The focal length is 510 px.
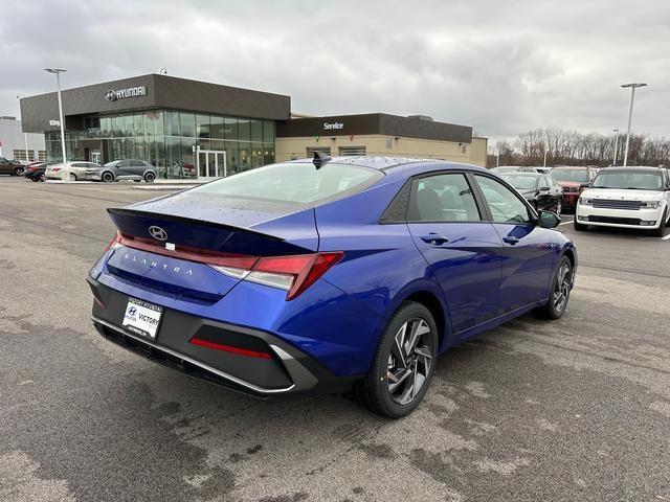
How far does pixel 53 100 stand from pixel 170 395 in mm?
54639

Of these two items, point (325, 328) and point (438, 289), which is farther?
point (438, 289)

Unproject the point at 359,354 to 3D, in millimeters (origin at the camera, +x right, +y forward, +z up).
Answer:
(133, 2752, -558)

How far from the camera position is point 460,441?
293 centimetres

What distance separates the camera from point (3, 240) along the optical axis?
9547 millimetres

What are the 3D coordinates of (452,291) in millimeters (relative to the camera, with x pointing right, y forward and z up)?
(795, 3434, -272)

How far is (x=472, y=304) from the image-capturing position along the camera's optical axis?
370 centimetres

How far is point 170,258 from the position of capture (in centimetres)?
278

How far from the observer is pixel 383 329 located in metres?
2.88

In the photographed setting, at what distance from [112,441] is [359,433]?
4.57ft

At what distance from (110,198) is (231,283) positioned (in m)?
19.0

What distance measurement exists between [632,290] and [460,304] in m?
4.55

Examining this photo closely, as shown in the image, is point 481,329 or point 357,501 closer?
point 357,501

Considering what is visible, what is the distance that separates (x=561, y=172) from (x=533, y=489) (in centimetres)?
1922

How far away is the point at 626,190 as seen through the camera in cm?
1270

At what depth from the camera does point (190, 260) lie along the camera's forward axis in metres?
2.68

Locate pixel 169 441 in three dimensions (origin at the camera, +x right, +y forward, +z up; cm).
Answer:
(-93, 285, -107)

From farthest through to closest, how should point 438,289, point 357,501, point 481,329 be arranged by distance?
point 481,329, point 438,289, point 357,501

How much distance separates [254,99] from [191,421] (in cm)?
4490

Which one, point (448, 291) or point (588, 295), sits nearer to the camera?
point (448, 291)

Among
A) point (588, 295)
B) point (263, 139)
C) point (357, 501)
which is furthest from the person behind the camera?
point (263, 139)

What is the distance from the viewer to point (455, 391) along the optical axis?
3.59m

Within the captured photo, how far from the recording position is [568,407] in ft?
11.1
